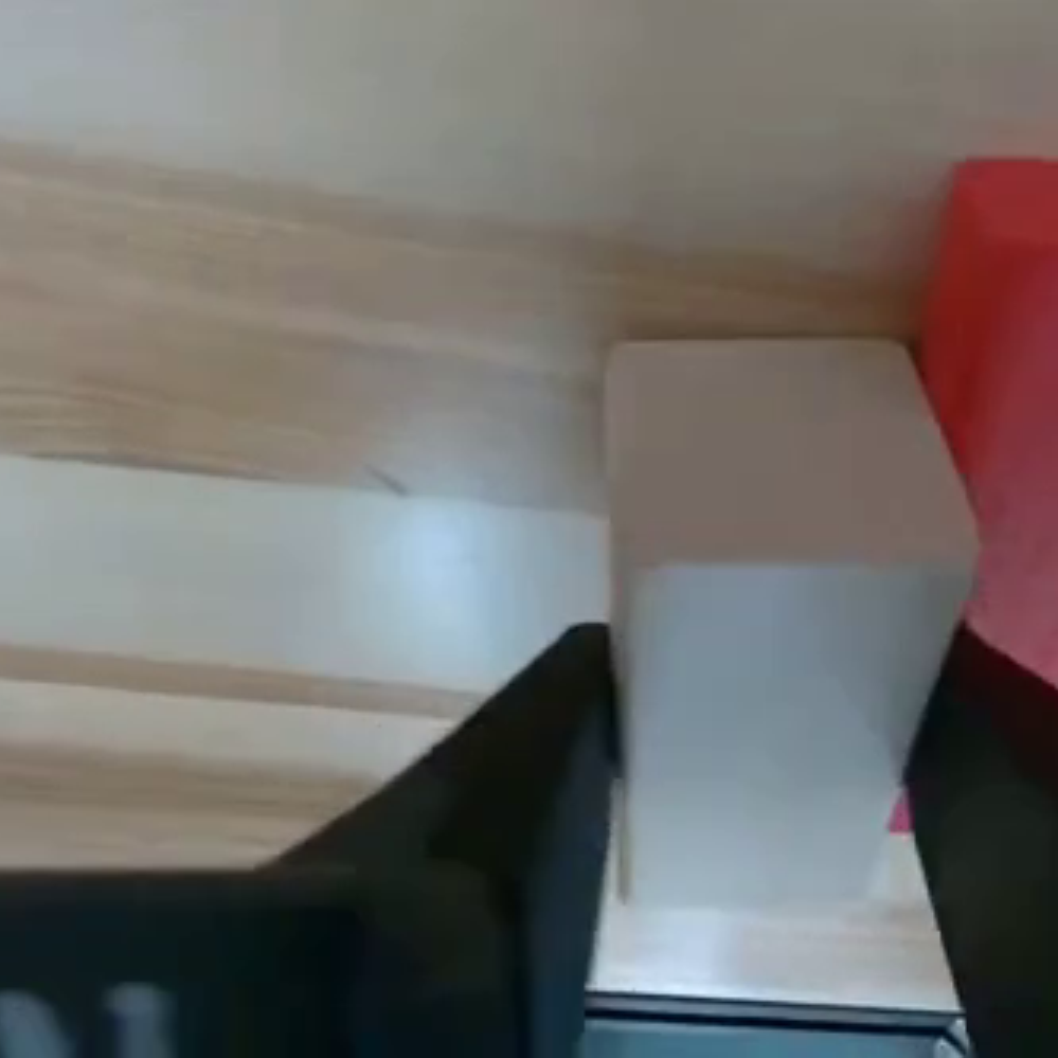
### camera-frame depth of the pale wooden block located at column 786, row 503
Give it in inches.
It's 3.3 in away.

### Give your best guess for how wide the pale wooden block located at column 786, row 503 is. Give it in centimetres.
2.7 cm

